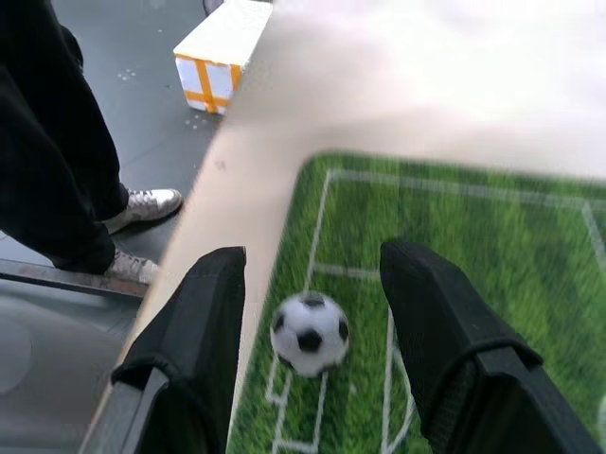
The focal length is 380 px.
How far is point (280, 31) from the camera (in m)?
0.246
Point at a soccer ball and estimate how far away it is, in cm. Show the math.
Pixel: (310, 326)
Opposite edges: (290, 296), (328, 367)
Span in the image = sqrt((328 - 290)^2 + (367 - 296)^2) = 81 px
Physical span ≈ 2.3 cm
Depth = focal length * physical span / span in the image = 380 * 2.3 / 81 = 10.8 cm
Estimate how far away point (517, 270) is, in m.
0.134
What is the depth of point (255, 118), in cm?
19.3
